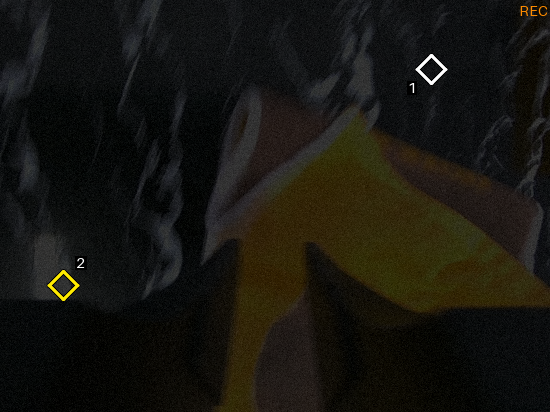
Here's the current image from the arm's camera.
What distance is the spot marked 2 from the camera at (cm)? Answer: 16.7cm.
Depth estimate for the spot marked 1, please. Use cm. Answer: 24.4cm.
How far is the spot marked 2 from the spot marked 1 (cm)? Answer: 27.3cm.
